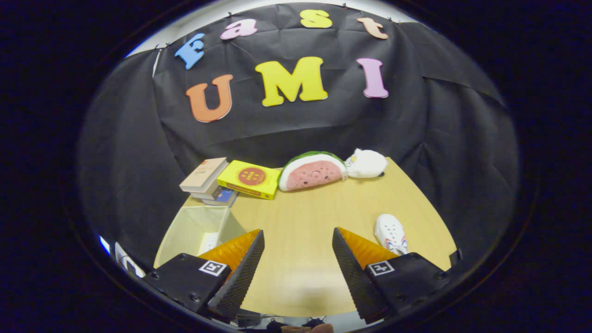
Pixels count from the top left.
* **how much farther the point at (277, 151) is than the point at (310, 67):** 25.5 cm
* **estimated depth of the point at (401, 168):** 93.7 cm
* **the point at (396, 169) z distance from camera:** 67.1 cm
